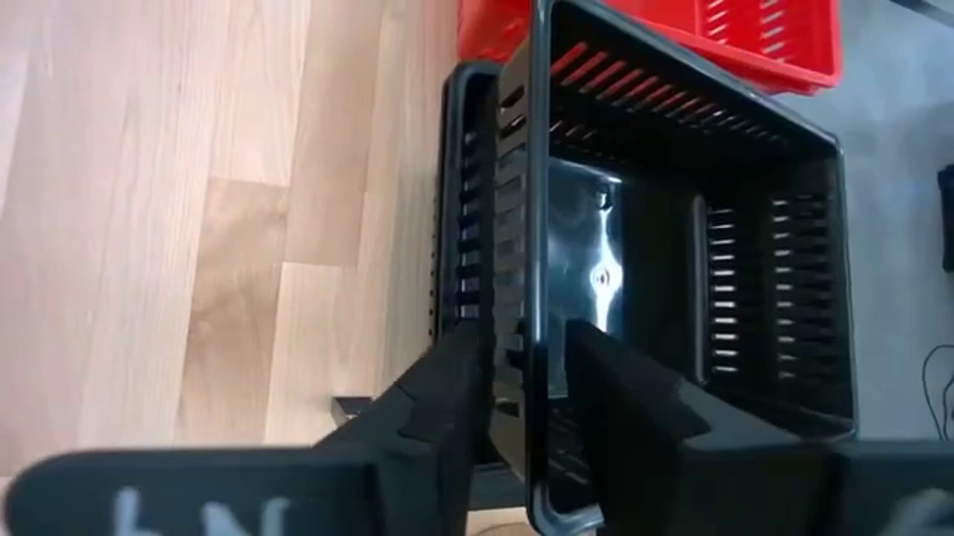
Input: How far left or right of the fingertips is the red basket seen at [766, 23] (m)? Answer in a sentence.
Output: The off-center distance of the red basket from the gripper centerline is 0.191 metres right.
Input: Along the gripper's pointing direction, how far is the fingertip plane from the red basket (m)? Answer in a sentence.
Output: Along the tool axis, the red basket sits beyond the tool tip by 0.277 metres.
